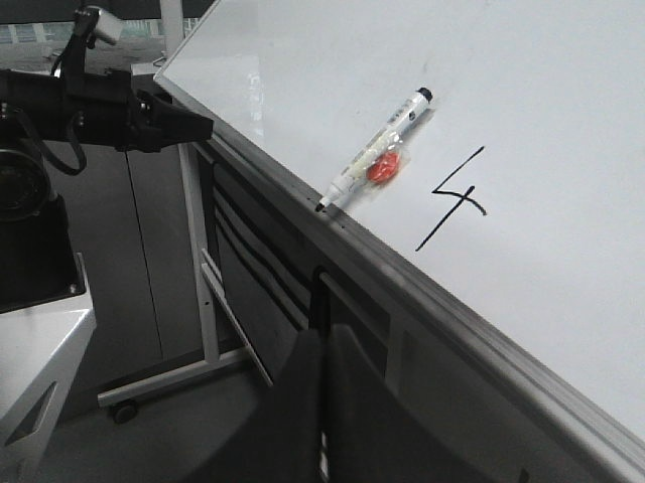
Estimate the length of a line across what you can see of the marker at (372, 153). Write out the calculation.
True size ≈ 12.6 cm
Opposite edges: (323, 209), (429, 91)
Size in the image = √((429 − 323)² + (209 − 91)²) = 159 px
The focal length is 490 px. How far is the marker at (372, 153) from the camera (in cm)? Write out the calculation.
Distance = focal length × true size / size in the image = 490 × 12.6 / 159 = 38.8 cm
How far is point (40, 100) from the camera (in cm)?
39.9
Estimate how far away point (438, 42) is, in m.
0.439
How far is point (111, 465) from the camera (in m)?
1.190
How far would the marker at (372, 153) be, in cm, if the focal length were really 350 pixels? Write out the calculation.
Distance = focal length × true size / size in the image = 350 × 12.6 / 159 = 27.7 cm
